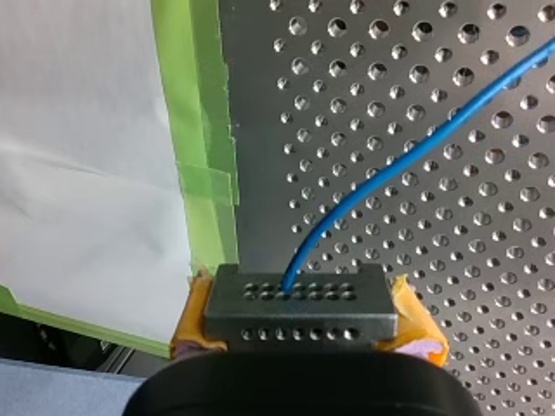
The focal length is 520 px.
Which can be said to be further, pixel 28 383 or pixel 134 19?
pixel 28 383

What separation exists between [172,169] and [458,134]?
0.18m

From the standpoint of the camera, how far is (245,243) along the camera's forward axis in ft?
1.21

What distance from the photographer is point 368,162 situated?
0.954 ft

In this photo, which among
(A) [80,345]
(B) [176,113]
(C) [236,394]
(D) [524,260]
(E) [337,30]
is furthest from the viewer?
(A) [80,345]

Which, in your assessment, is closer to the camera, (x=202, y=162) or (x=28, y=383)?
(x=202, y=162)

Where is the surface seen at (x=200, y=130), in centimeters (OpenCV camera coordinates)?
(-4.7, -4.7, 32.3)

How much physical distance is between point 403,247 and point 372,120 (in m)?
0.09

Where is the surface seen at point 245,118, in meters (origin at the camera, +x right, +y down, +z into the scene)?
(-0.019, -0.052, 0.304)

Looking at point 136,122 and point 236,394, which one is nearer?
point 236,394

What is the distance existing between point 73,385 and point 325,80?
16.28 inches

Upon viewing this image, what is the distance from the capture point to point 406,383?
8.0 centimetres

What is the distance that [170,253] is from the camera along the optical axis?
1.338 feet

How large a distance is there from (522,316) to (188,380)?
0.953ft

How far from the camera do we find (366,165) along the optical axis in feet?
0.96

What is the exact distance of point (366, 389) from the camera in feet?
0.26

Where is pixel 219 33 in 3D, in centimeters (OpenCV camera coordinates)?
(-3.0, -9.1, 27.8)

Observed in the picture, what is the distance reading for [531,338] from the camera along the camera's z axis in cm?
32.6

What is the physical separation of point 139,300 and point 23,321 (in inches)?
20.01

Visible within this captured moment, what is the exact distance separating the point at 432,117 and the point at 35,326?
0.83 metres

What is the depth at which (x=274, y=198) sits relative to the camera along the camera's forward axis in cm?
33.3

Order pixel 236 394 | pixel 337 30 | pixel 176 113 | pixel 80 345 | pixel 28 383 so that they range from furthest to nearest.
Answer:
1. pixel 80 345
2. pixel 28 383
3. pixel 176 113
4. pixel 337 30
5. pixel 236 394

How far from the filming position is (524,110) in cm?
24.3
